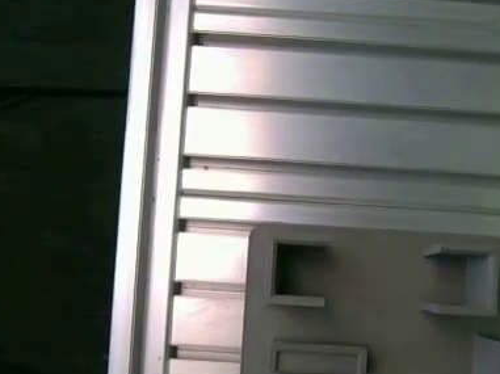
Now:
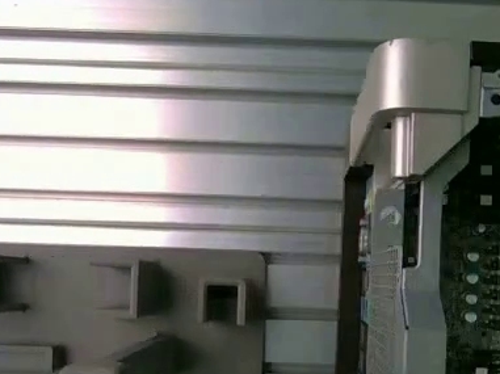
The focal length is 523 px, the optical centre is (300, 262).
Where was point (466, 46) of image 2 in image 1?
out of view
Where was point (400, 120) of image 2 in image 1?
out of view
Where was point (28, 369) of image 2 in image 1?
[335, 372]
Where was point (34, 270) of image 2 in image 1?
[336, 258]
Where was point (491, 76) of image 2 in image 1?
out of view
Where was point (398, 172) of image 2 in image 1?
out of view
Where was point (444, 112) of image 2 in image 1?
out of view
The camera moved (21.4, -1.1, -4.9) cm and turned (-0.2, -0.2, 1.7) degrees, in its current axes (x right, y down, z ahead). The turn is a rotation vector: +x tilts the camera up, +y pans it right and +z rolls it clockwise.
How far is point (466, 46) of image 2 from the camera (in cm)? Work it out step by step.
Same point in image 1: out of view, so can't triangulate
Depth by eye ≈ 21.1 cm
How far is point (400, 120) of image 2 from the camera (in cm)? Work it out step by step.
Same point in image 1: out of view, so can't triangulate
Depth by eye ≈ 21.9 cm
